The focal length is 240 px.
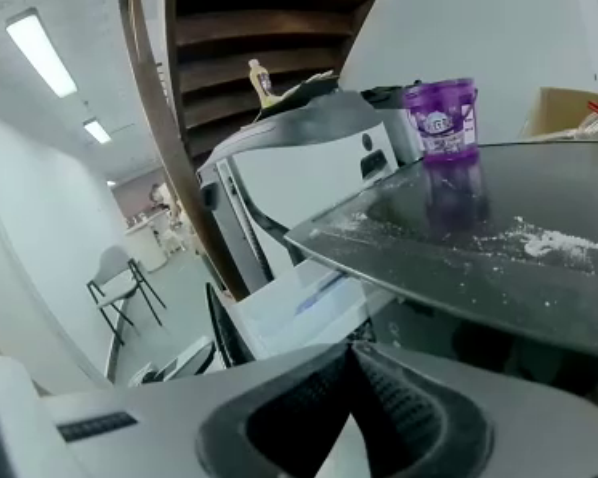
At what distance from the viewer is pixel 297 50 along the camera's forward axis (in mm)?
1433

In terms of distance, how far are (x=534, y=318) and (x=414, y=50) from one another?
1.65 m

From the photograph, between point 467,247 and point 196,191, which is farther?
point 196,191

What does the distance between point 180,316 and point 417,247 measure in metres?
2.43

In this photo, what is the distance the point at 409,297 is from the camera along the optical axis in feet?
0.58

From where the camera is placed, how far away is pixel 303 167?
584mm

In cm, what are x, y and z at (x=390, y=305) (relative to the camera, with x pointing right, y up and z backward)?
(7.8, -5.9, -20.0)

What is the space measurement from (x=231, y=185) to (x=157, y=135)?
3.324ft

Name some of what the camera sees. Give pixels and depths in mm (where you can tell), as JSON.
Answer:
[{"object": "purple cup", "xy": [443, 117], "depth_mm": 407}, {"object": "drawer", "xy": [299, 295]}]

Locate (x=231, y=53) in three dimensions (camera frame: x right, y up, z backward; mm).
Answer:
(-436, 1058, -1220)

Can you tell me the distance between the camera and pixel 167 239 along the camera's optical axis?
4.27m

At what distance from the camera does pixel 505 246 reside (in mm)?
166

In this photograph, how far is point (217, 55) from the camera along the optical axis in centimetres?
117.3

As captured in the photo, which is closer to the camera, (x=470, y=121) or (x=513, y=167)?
(x=513, y=167)

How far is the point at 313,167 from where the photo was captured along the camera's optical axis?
0.58 metres

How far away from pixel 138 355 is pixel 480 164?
8.311 feet

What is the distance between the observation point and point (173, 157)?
1448mm

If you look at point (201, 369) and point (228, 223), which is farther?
point (228, 223)
